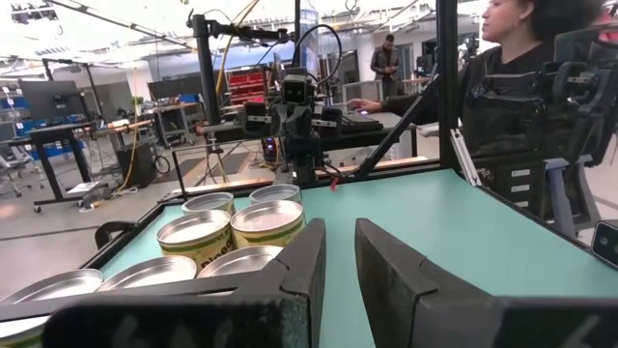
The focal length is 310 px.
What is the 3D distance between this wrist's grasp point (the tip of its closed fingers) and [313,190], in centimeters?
64.0

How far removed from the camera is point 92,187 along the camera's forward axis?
392.6cm

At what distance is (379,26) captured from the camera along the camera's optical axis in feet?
14.48

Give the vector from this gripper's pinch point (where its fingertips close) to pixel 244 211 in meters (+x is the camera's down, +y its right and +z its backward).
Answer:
(0.013, -0.073, -0.186)

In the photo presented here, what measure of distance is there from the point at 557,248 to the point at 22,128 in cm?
598.0

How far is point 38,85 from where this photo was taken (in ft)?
11.58

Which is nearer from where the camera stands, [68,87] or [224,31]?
[224,31]

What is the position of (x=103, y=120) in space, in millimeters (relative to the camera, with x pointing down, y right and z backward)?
(-805, -2963, -4417)

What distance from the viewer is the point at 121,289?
196 millimetres

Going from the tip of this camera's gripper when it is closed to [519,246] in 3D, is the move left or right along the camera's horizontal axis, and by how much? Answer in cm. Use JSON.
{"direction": "right", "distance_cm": 27.3}

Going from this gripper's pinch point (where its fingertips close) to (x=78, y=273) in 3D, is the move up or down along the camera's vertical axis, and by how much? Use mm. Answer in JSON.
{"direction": "down", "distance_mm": 52}

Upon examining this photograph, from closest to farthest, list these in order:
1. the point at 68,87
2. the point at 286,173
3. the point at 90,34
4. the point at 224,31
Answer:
the point at 286,173 < the point at 224,31 < the point at 68,87 < the point at 90,34

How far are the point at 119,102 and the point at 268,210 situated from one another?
5.54 m

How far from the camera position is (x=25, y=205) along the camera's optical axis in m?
4.09

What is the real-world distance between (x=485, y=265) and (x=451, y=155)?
1.336 feet

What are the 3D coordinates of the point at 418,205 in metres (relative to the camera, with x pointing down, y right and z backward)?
(0.054, 0.203, -0.595)

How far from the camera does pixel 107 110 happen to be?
4.74 m

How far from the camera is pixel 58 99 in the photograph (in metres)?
3.68

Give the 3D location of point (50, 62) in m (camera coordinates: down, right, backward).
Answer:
(-1.615, -3.685, -4.367)

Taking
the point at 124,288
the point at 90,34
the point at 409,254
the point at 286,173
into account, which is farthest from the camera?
the point at 90,34

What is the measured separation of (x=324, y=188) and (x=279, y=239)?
496 mm

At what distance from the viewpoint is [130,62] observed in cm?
481.5

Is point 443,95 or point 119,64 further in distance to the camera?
point 119,64

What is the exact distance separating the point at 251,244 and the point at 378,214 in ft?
1.20

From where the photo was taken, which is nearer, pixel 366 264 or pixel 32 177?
pixel 366 264

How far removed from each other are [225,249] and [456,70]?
0.65 metres

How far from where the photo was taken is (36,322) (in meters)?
0.18
